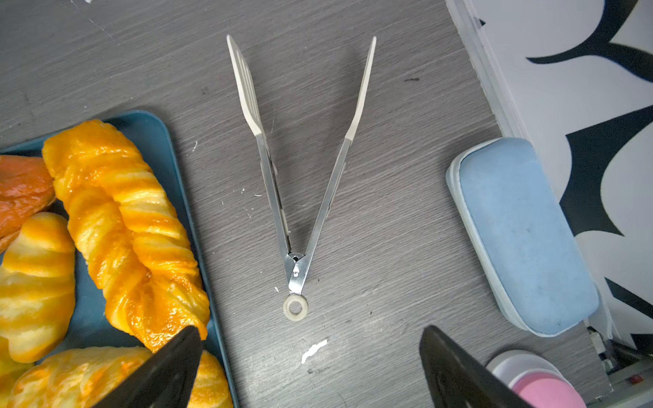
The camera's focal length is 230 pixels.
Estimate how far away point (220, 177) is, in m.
0.255
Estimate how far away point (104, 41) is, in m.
0.266
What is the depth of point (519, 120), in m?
0.270
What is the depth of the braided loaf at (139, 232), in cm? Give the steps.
Real size ≈ 9.2 cm
Opposite edges: (84, 257), (176, 217)
Size in the image = √((176 − 84)² + (257 − 217)²) = 100 px
Depth = focal length × real size / size in the image = 230 × 9.2 / 100 = 21.2 cm
